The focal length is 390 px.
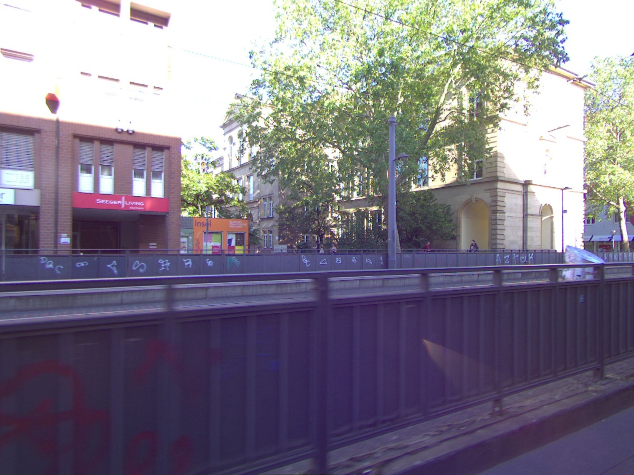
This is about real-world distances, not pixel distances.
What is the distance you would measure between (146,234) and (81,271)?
498 inches

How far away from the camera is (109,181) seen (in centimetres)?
1940

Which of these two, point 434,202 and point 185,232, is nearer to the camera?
point 185,232

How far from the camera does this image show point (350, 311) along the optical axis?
8.19 m

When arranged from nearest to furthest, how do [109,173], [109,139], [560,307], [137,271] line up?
[560,307], [137,271], [109,139], [109,173]

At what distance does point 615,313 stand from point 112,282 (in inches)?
425

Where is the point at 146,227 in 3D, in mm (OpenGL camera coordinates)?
(-9988, 588, -22716)

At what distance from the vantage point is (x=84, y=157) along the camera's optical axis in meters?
18.8

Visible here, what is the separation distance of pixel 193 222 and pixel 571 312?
76.9 ft

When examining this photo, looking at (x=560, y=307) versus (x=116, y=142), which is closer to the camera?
(x=560, y=307)

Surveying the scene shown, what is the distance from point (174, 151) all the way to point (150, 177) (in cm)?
184

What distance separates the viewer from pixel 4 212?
1943cm

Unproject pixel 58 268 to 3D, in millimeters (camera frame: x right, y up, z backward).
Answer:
(-6913, -811, -10316)

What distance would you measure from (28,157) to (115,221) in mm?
12584

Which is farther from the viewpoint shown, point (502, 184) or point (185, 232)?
point (502, 184)

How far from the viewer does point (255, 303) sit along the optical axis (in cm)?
926

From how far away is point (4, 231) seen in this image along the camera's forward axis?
1940 cm

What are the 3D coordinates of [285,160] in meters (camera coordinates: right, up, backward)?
(-1.66, 3.94, -20.78)

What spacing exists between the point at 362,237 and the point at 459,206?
884 cm

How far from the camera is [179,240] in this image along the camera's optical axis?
79.0 ft

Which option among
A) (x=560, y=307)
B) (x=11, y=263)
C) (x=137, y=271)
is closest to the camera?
(x=560, y=307)

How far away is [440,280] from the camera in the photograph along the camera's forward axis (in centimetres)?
1484

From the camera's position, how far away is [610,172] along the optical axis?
4081 centimetres
